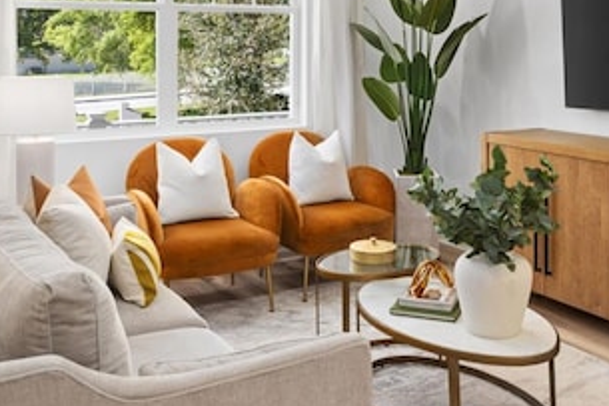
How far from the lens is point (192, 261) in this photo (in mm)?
3917

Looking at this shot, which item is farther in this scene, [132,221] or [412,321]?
[132,221]

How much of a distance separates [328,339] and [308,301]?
2.64 metres

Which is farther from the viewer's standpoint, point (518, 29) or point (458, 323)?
point (518, 29)

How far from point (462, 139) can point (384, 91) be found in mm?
703

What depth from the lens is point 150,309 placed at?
286 centimetres

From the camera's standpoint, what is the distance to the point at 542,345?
8.35 feet

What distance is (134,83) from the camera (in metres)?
4.77

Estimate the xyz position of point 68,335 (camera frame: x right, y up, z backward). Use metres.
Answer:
(-0.46, -0.26, -1.64)

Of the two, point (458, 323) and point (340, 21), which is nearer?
point (458, 323)

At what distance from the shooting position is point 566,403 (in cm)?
304

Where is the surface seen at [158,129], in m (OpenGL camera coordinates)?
(-0.85, 0.44, -4.84)

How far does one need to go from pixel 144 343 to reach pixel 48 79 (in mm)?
1688

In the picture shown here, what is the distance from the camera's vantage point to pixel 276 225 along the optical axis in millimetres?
4275

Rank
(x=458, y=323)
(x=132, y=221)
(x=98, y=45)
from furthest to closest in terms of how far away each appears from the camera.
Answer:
(x=98, y=45), (x=132, y=221), (x=458, y=323)

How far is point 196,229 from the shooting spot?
4.11 m

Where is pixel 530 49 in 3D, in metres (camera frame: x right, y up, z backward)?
(1.32, 0.90, -4.64)

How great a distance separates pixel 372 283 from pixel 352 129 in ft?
6.79

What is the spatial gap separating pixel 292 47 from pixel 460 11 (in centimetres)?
111

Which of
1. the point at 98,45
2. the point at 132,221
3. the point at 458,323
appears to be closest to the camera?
the point at 458,323

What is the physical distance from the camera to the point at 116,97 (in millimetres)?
4727

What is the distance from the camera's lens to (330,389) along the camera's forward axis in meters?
1.74

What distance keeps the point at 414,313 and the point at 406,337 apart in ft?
0.60
